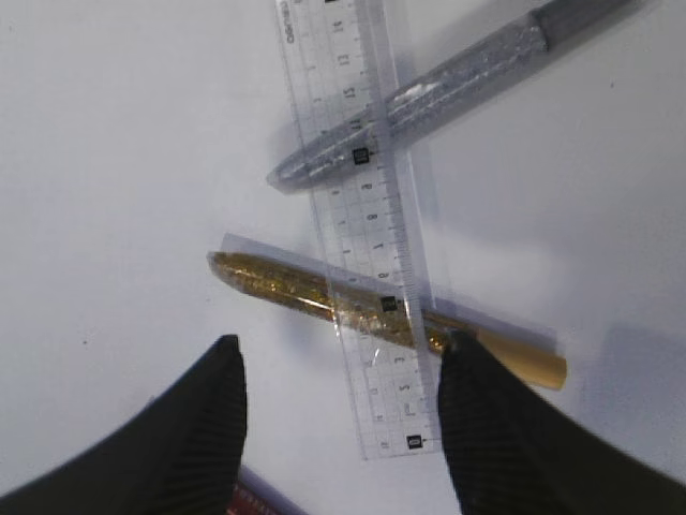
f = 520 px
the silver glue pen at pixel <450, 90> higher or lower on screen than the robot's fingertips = higher
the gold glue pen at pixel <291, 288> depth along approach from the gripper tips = 6.3 centimeters
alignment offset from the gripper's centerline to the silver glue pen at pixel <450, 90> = right 3.7 centimeters, up 4.6 centimeters
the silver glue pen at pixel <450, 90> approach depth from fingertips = 7.2 centimeters
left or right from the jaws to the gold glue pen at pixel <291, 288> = left
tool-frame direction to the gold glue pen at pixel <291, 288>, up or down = down
